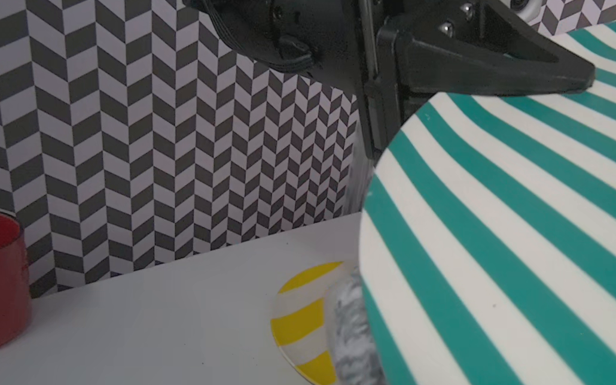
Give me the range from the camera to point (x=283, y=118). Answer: The depth is 0.638 meters.
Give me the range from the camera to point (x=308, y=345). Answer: The depth is 0.443 meters.
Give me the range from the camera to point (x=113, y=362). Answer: The depth is 0.399 meters.
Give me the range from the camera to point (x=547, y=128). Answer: The depth is 0.125 meters.
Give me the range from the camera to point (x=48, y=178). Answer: The depth is 0.480 meters.
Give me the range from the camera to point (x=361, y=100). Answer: The depth is 0.190 meters.
